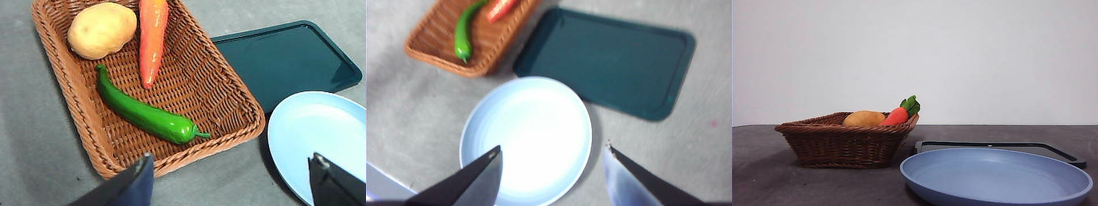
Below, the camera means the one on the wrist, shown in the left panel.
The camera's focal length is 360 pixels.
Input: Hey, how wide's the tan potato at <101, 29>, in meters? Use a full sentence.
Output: A gripper closing on the tan potato at <101, 29> needs an opening of about 0.063 meters.
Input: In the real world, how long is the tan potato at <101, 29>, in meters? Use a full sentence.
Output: In real life, the tan potato at <101, 29> is about 0.090 meters long.
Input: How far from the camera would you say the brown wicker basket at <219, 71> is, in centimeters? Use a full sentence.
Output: From where the picture was taken, the brown wicker basket at <219, 71> is about 45.8 centimeters away.
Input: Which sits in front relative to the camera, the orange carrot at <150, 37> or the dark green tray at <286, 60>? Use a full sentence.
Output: Weighing the orange carrot at <150, 37> against the dark green tray at <286, 60> for camera distance, the nearer is the orange carrot.
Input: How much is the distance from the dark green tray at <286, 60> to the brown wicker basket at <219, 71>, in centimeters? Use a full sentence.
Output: Going straight from the dark green tray at <286, 60> to the brown wicker basket at <219, 71> covers 17.2 centimeters.
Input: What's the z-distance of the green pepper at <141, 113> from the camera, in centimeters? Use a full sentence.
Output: The green pepper at <141, 113> sits 41.1 centimeters from the camera.
